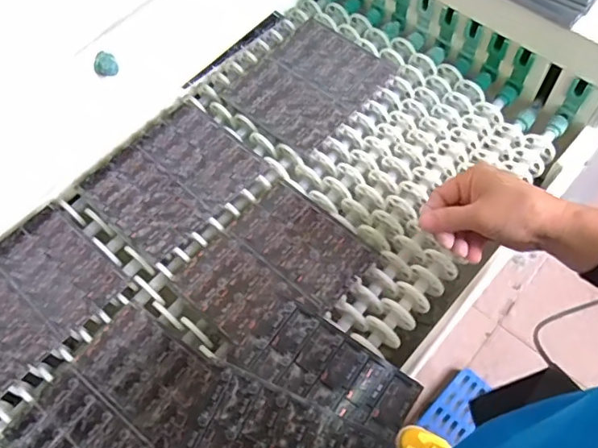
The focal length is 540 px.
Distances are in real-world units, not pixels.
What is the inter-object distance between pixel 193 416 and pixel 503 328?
4.120 feet

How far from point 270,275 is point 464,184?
210mm

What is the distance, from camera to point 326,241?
561 mm

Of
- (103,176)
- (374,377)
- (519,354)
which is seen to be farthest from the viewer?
(519,354)

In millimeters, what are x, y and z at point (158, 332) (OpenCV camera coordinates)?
(-136, 105, 525)

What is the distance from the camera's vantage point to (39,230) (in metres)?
0.594

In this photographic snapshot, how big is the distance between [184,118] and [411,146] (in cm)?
27.1

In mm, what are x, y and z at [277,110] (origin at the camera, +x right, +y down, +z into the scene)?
(-25, -134, 648)

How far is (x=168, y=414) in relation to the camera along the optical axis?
0.489 metres

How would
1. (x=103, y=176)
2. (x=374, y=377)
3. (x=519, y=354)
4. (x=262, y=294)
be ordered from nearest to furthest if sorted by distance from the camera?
(x=374, y=377), (x=262, y=294), (x=103, y=176), (x=519, y=354)

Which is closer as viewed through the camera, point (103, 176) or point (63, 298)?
point (63, 298)

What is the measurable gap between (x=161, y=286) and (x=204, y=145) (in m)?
0.172

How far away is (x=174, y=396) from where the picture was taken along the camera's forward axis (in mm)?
495

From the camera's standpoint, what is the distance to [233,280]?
548 millimetres

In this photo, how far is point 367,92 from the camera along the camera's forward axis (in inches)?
25.87

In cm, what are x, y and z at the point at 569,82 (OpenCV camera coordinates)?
(30.8, -16.1, 60.6)

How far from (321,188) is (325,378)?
0.838ft

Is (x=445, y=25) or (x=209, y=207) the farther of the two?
(x=445, y=25)

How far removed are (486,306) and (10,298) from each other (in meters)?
1.266

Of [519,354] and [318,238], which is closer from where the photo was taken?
[318,238]

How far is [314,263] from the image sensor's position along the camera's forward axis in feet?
1.804

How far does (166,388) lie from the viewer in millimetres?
499

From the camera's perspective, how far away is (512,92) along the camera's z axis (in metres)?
0.661
